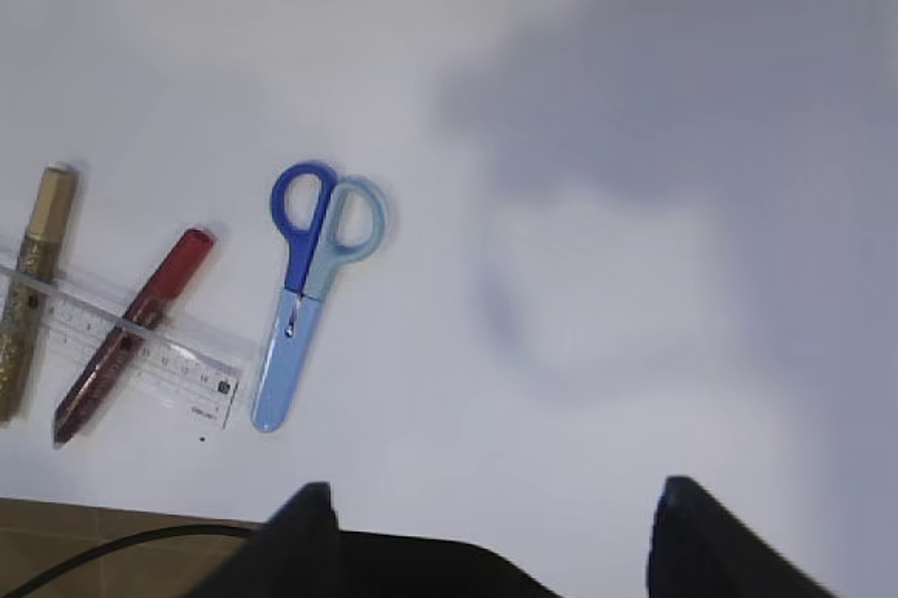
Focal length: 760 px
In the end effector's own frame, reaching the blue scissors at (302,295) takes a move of 0.08 m left, 0.04 m down and 0.21 m forward.
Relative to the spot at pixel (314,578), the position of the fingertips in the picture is higher.
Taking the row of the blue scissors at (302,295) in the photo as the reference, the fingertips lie below it.
